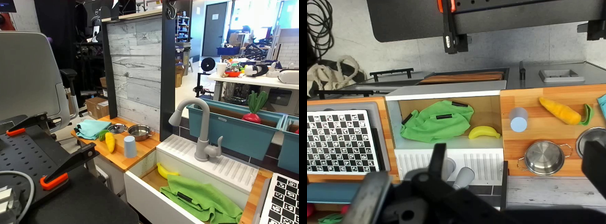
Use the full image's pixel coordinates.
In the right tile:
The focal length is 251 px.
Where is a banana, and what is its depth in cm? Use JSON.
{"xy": [484, 131], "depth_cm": 78.0}
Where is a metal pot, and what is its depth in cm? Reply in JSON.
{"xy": [544, 157], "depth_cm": 67.9}
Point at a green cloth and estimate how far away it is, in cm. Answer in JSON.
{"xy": [439, 121], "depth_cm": 78.2}
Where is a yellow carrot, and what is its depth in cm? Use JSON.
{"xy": [561, 111], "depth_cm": 59.4}
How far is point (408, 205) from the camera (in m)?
0.111
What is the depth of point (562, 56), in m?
1.116
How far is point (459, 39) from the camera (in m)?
0.523
